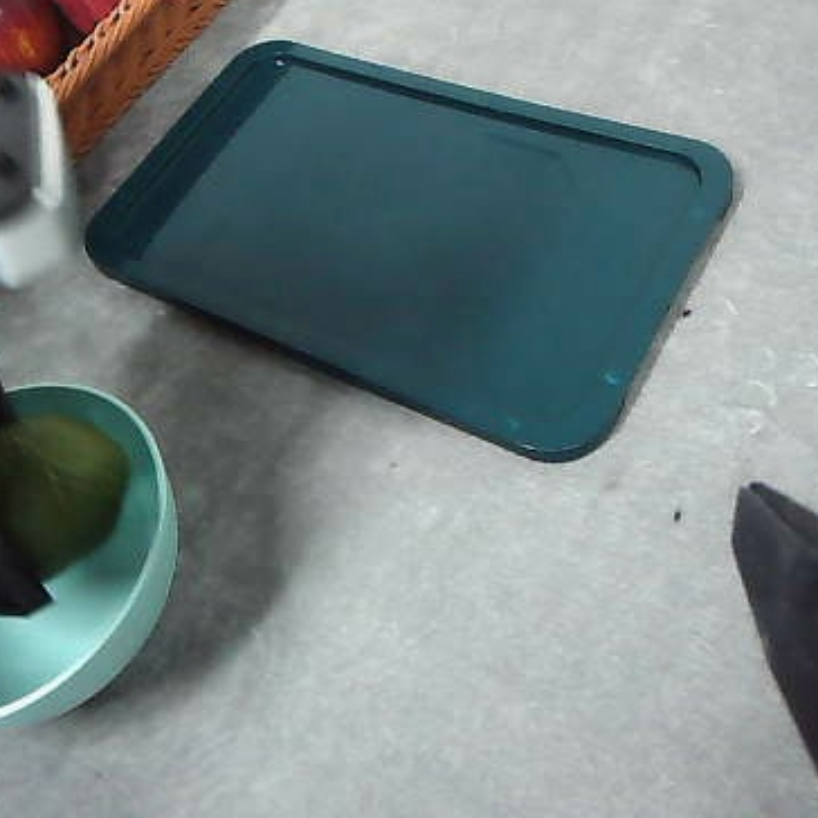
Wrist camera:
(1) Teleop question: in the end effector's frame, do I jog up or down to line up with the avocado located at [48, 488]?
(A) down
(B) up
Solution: (A)
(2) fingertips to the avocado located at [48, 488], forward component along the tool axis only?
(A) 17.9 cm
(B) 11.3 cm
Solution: (A)
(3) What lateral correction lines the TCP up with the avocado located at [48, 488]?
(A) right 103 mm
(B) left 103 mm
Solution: (B)
